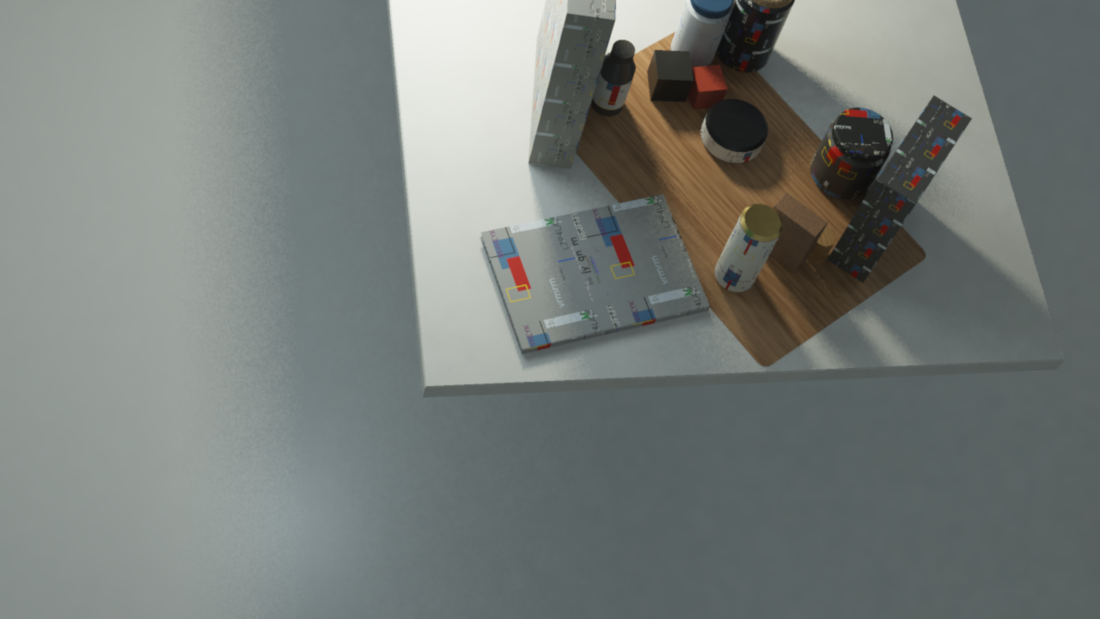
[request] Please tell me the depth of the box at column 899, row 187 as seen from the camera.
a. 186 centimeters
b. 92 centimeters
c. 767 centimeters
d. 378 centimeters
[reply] a.
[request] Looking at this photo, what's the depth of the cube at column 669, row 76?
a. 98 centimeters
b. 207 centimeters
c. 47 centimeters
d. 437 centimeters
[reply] b.
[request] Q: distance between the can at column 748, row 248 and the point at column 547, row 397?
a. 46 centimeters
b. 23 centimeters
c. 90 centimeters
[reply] c.
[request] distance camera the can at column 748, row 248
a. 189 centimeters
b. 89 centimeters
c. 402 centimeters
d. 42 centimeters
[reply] a.
